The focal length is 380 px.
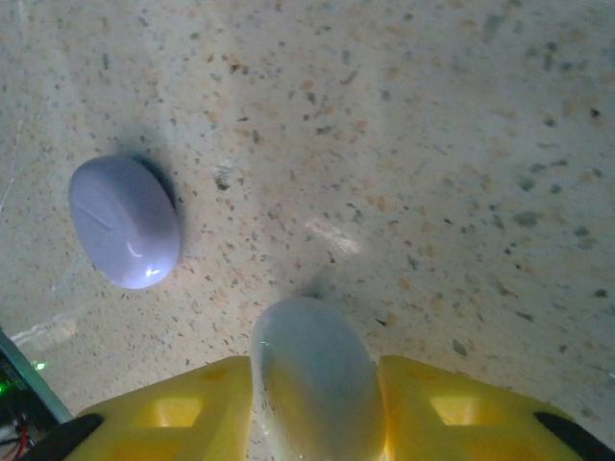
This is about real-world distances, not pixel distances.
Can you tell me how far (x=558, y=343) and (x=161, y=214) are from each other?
11.5 centimetres

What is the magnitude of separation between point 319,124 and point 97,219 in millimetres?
85

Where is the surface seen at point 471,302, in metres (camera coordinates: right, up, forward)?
(0.037, -0.015, 0.084)

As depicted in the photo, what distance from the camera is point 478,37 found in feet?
0.221

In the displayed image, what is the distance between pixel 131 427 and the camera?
0.198 ft

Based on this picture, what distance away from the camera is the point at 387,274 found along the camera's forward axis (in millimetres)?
94

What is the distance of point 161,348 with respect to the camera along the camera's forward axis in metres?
0.177

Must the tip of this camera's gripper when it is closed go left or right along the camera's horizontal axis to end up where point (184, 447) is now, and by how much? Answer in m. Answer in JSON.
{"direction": "left", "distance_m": 0.020}

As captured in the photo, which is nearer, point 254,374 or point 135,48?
point 254,374

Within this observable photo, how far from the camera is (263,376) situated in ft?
0.303

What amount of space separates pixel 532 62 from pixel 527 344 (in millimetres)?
56

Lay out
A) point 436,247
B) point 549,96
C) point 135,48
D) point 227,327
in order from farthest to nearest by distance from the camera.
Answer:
point 227,327, point 135,48, point 436,247, point 549,96

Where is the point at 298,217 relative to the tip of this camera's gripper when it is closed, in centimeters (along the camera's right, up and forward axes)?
(-0.4, 3.9, 1.2)

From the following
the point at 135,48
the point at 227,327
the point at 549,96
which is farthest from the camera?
the point at 227,327

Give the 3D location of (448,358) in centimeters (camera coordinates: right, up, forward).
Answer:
(3.4, -3.1, 9.2)

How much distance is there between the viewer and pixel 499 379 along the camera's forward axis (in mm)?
86

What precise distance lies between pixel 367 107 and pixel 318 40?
0.019 m

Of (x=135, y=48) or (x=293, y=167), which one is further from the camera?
(x=135, y=48)

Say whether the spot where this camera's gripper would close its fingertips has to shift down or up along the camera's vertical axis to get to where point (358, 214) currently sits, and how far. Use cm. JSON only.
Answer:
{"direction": "up", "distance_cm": 4.0}

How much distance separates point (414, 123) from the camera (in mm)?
79

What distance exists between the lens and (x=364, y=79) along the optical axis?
82 millimetres

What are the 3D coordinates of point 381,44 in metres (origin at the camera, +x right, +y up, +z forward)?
(0.015, 0.039, 0.077)

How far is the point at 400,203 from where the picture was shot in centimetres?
8.6

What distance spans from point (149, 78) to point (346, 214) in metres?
0.081

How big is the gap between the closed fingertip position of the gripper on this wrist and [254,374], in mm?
17

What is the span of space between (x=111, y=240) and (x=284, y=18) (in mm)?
89

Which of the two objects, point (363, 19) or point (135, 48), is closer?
point (363, 19)
